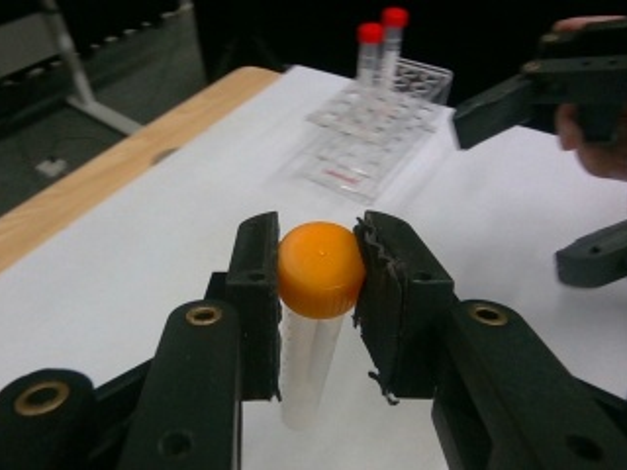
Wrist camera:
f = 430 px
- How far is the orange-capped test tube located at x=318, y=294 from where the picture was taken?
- 0.083 m.
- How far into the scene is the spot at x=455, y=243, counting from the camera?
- The depth is 0.386 m.
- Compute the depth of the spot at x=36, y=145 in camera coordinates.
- That's 1.527 m.
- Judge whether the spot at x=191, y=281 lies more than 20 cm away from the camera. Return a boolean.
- True
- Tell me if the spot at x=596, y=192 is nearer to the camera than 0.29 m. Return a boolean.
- False
